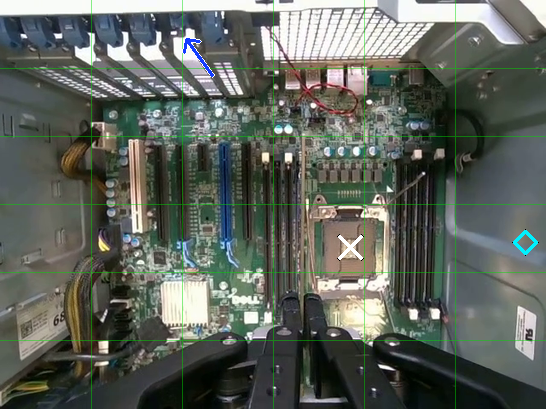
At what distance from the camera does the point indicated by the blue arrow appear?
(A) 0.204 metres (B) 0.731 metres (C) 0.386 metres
A

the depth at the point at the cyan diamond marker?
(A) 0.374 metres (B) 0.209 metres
B

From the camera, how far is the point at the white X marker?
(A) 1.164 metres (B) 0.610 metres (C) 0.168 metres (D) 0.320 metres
D

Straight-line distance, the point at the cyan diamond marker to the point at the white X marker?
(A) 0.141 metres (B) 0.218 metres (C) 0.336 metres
A

